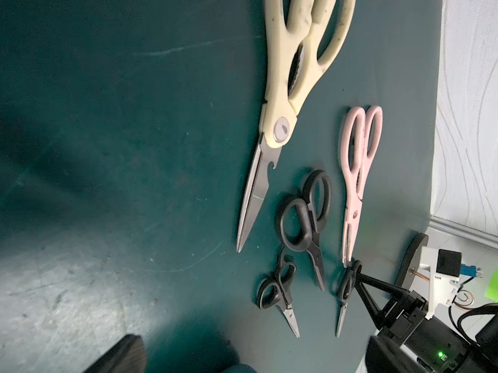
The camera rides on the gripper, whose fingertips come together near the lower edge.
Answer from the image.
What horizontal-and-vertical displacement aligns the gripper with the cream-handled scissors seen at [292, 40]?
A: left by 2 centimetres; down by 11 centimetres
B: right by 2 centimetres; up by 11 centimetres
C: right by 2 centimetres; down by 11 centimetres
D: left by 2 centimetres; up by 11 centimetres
B
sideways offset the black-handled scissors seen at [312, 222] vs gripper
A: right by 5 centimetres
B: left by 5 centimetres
A
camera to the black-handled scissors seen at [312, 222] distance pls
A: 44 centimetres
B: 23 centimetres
B
